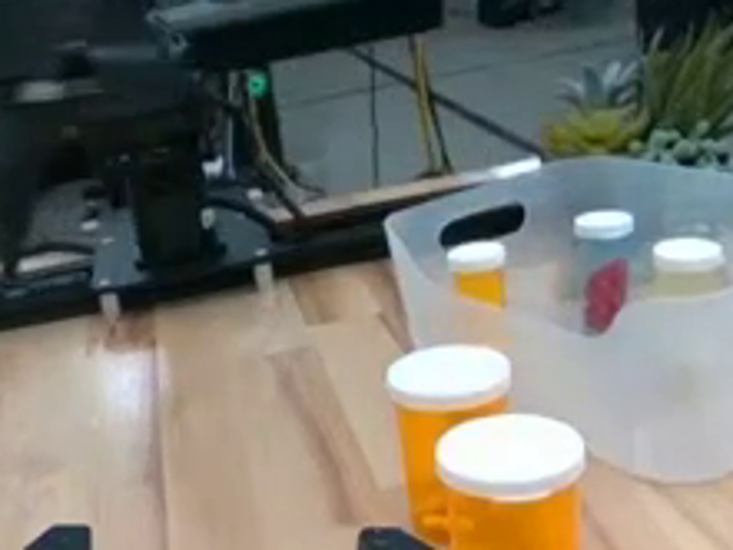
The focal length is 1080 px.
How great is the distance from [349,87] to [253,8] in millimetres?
2219

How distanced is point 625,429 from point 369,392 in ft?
0.480

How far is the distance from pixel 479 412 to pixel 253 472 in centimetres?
13.4

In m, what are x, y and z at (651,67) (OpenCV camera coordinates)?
(0.167, -0.124, 0.721)

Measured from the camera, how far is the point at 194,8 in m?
1.226

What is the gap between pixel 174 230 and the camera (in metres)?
0.739

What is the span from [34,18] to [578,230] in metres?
0.284

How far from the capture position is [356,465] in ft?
1.609

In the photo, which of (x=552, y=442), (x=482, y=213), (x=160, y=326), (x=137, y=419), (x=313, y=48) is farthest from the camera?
(x=313, y=48)

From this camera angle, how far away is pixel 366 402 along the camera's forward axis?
54.9 cm

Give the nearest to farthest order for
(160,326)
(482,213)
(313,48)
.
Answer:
(482,213) → (160,326) → (313,48)

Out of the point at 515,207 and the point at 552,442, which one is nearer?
the point at 552,442

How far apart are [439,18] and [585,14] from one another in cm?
338.3

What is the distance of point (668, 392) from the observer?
0.435 metres

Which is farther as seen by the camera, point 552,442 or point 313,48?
point 313,48

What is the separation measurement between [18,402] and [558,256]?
1.023 ft

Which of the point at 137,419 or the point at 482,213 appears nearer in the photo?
the point at 137,419

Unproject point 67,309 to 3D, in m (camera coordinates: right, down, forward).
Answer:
(-0.207, 0.023, 0.727)

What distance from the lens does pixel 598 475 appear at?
46.1 cm

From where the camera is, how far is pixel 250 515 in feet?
1.501

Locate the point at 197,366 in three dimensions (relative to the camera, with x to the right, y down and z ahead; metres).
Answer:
(-0.099, 0.053, 0.621)

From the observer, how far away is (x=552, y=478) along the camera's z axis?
1.117 feet

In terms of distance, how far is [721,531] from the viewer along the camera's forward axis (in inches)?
16.37
